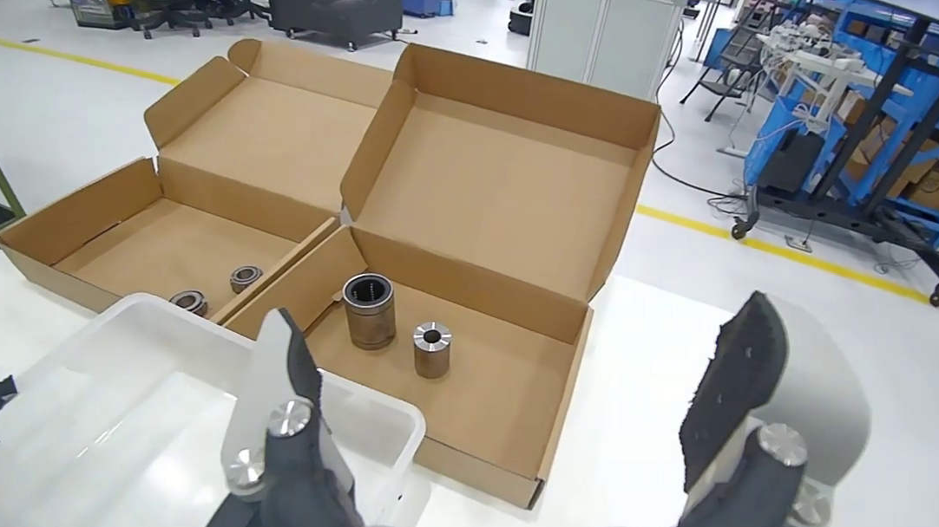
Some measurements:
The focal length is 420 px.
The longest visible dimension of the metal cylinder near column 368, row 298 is 8.4 cm.
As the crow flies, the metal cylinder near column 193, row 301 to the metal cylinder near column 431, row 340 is 28.1 cm.
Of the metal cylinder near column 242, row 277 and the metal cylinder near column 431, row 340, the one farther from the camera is the metal cylinder near column 242, row 277.
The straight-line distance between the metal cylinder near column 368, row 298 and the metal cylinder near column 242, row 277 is 18.2 cm.
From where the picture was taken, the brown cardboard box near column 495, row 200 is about 50.0 cm away.
